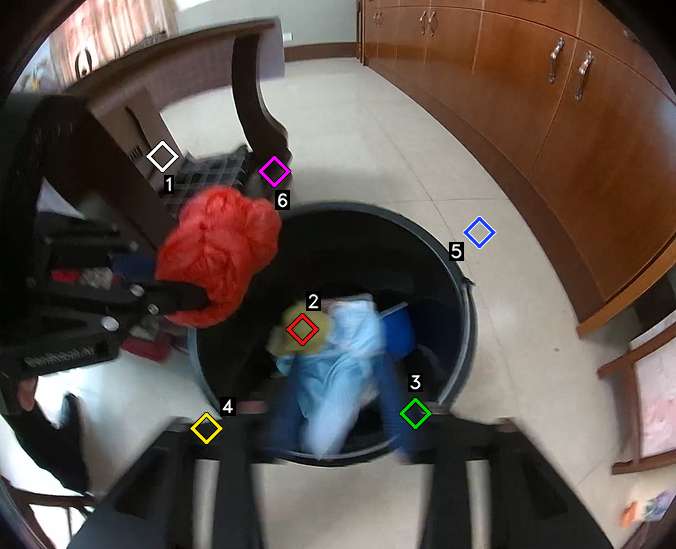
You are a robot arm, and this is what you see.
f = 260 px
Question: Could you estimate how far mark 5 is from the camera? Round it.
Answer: I'd say 0.56 m.

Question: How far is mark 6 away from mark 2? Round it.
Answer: About 0.42 m, straight-line.

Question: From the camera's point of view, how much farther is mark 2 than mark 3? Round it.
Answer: Just about 0.23 m.

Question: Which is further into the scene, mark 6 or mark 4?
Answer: Mark 6 is farther.

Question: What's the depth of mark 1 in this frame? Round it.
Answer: Estimated at 0.47 m.

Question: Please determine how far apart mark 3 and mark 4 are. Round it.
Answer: Estimated: 0.07 m.

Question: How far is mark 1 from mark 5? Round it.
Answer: ~0.82 m

